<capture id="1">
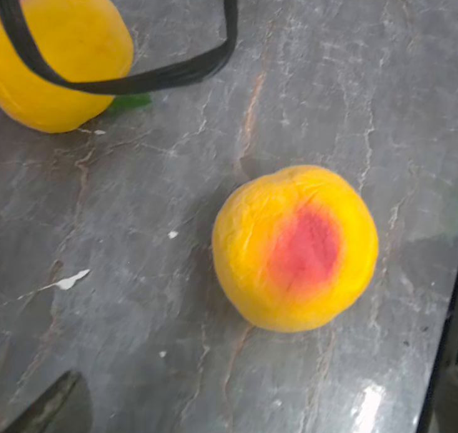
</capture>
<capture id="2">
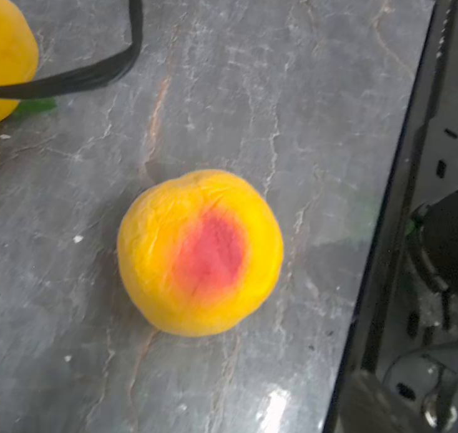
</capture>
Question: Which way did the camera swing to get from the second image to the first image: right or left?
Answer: left

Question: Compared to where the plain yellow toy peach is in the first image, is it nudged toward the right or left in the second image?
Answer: left

